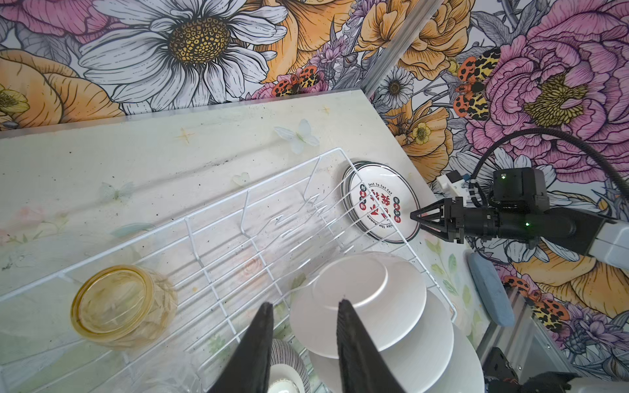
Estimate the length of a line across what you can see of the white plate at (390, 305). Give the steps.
Actual size ~ 18.8 cm
Edges: (289, 316), (426, 292)
Size in pixels = sqrt((426 - 289)**2 + (316 - 292)**2) = 139 px
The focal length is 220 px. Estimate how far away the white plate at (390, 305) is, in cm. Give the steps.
Distance = focal length * actual size / size in pixels = 220 * 18.8 / 139 = 29.8 cm
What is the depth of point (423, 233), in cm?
57.3
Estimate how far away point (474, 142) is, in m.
0.606
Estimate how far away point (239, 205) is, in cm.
41.6
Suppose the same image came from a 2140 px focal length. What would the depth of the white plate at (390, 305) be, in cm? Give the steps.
Distance = focal length * actual size / size in pixels = 2140 * 18.8 / 139 = 289.4 cm
